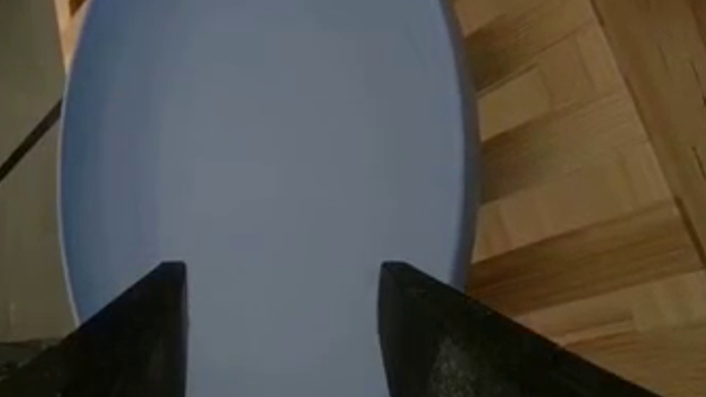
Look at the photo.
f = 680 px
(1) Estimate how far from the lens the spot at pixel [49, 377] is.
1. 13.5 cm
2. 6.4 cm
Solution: 2.
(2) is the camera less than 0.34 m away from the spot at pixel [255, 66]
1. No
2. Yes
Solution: 2.
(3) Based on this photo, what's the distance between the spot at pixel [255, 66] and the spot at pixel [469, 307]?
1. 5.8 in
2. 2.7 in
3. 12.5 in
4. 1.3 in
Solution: 1.
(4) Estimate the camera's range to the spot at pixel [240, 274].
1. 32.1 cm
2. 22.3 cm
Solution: 2.
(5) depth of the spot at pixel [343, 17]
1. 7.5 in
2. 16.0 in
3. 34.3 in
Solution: 1.
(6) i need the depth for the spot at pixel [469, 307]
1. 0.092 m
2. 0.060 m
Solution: 1.
